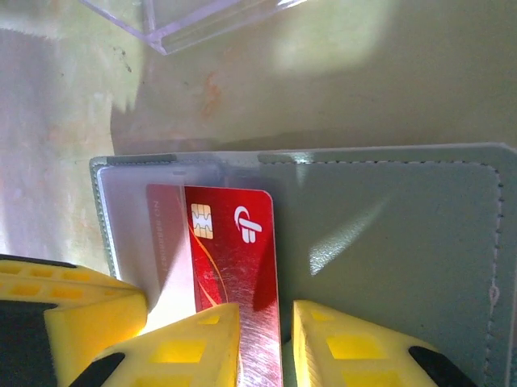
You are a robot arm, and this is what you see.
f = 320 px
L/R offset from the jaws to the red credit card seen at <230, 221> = left 1.0cm
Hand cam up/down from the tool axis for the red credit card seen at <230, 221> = up
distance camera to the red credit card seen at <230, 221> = 9.1cm
